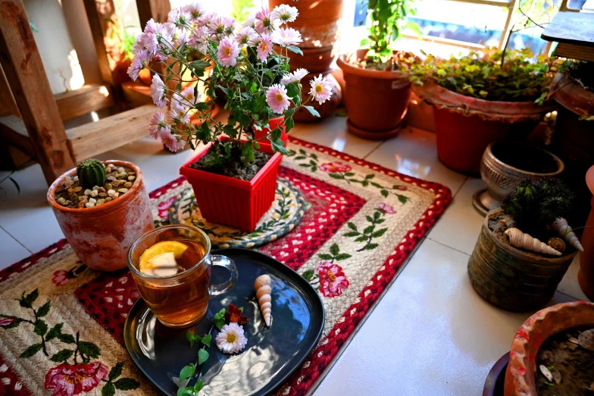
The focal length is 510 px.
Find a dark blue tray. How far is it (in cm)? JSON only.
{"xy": [261, 341], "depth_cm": 56.6}
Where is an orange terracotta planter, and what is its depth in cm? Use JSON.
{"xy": [105, 223], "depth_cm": 61.8}
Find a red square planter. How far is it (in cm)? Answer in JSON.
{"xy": [233, 193], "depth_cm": 68.0}
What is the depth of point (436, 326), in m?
0.620
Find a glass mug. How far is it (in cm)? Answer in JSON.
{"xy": [183, 284], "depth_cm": 51.9}
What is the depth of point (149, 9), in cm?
86.4
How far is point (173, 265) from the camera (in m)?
0.536
